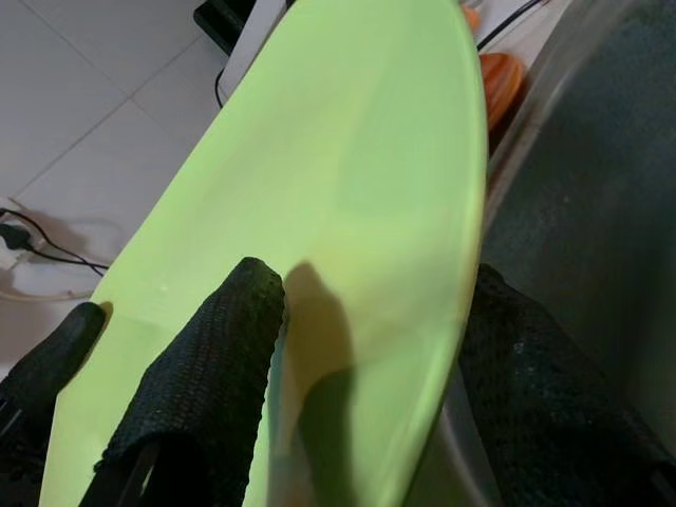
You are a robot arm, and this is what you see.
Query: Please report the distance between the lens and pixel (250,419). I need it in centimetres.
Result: 6.6 cm
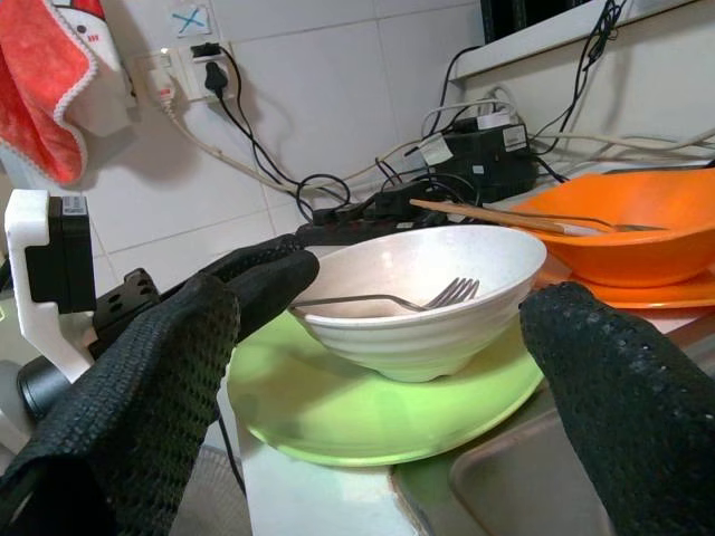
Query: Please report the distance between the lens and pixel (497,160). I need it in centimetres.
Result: 67.1 cm
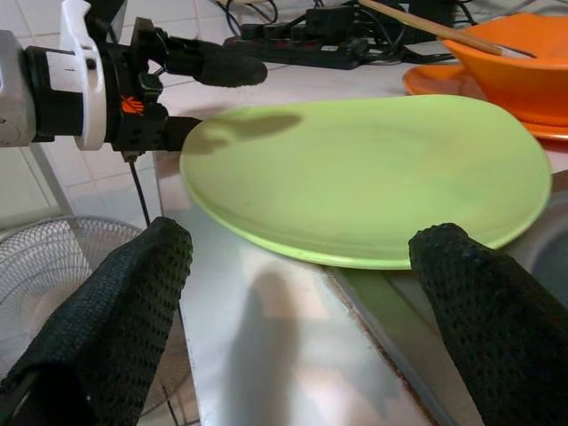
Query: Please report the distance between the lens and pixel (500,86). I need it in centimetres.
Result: 25.7 cm
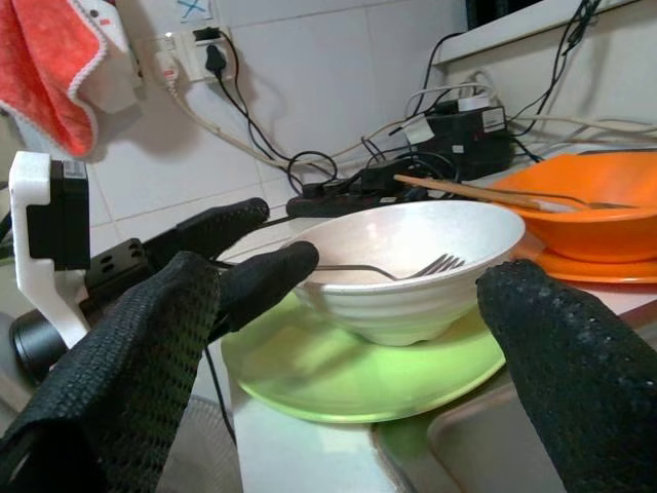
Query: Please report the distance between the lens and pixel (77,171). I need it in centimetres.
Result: 17.1 cm
